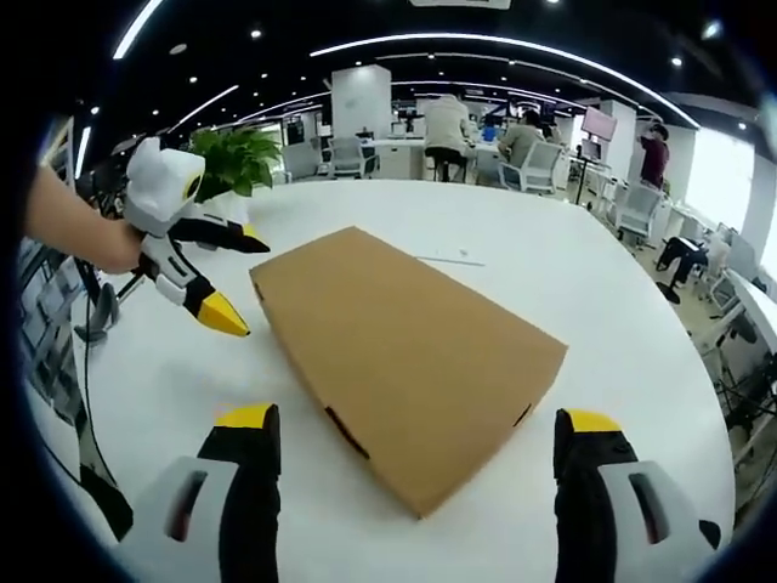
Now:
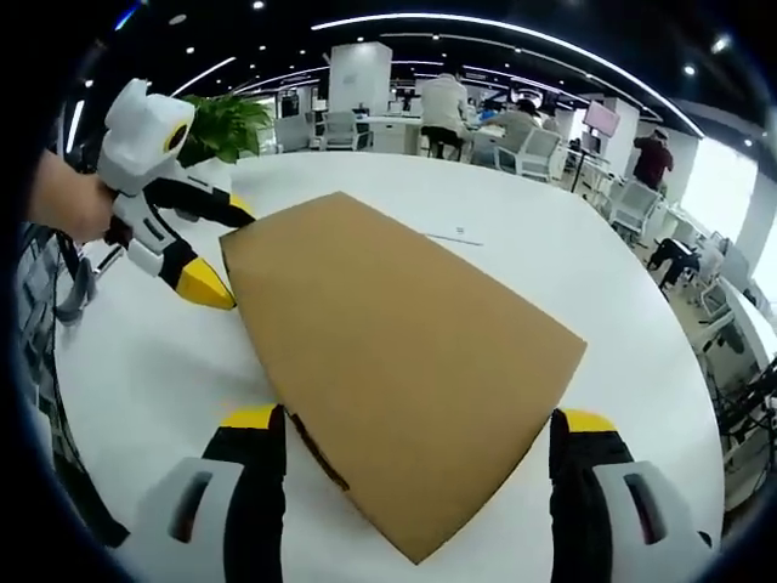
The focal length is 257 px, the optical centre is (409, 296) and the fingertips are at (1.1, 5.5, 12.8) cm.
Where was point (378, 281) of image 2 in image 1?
[388, 306]
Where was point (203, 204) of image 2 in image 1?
[220, 235]
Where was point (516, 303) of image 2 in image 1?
[505, 317]
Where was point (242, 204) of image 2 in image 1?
[255, 234]
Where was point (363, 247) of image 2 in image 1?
[376, 278]
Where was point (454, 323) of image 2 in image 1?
[449, 335]
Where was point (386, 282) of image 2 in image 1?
[395, 306]
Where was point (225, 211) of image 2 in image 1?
[240, 241]
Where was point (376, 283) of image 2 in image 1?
[387, 308]
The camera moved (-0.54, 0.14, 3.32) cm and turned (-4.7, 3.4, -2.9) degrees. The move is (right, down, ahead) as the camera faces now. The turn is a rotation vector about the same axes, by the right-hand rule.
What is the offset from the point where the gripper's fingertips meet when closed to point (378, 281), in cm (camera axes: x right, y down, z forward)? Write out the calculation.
Match in image 1: (388, 306)
Lens distortion: small
Without the rotation = (388, 306) rotated by (4.7, -3.4, 2.9) degrees = (373, 283)
Shift in x = 373 − 378 = -5 px, too small to triangulate
Depth by eye ≈ 15.7 cm
Right of the camera = (x − centre x) × depth ÷ focal length = (378 − 409) × 15.7 ÷ 257 = -1.9 cm
Down from the camera = (y − centre y) × depth ÷ focal length = (281 − 296) × 15.7 ÷ 257 = -0.9 cm
Offset = (right, down, depth) − fingertips = (-1.9, -0.9, 15.7) − (1.1, 5.5, 12.8) = (-3.0, -6.4, 2.9) cm
Between the fingers? no
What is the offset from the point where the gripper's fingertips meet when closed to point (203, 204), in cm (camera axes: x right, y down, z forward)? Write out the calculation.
Match in image 1: (220, 235)
Lens distortion: too large to triangulate
Depth by eye ≈ 17.7 cm
Right of the camera ≈ -20.1 cm
Down from the camera ≈ -9.0 cm
Offset = (right, down, depth) − fingertips = (-20.1, -9.0, 17.7) − (1.1, 5.5, 12.8) = (-21.2, -14.5, 4.9) cm
Between the fingers? no
